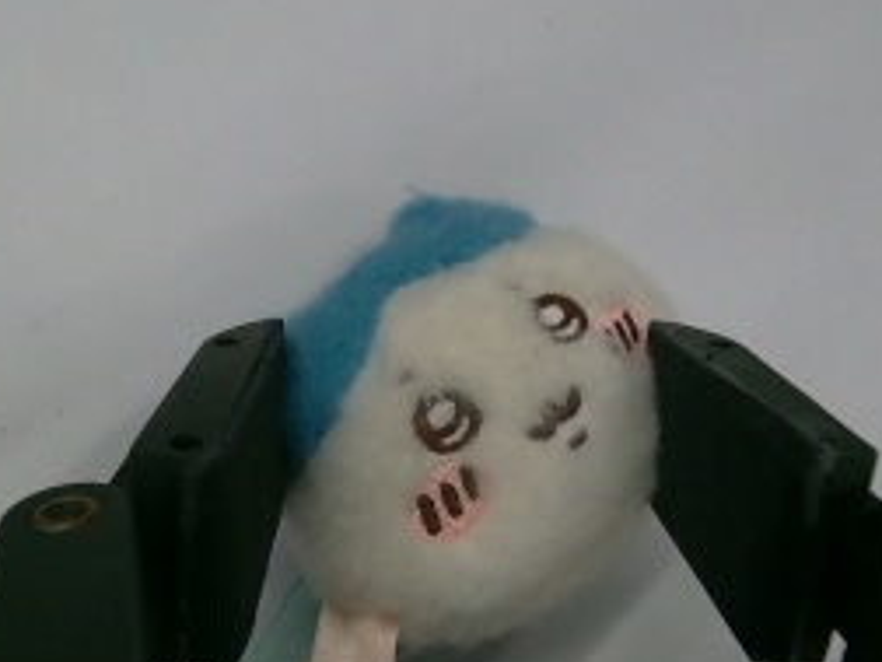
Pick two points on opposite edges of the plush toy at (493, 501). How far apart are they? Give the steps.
Actual span ≈ 4.2 cm
Opposite edges: (291, 464), (635, 527)
Span in the image = √((635 - 291)² + (527 - 464)²) = 350 px
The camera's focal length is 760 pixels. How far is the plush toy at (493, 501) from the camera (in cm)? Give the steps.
Depth = focal length × actual span / span in the image = 760 × 4.2 / 350 = 9.1 cm
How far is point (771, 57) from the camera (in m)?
0.163
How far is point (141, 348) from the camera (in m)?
0.126
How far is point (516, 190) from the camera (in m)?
0.144
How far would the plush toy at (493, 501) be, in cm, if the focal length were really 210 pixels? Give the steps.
Depth = focal length × actual span / span in the image = 210 × 4.2 / 350 = 2.5 cm
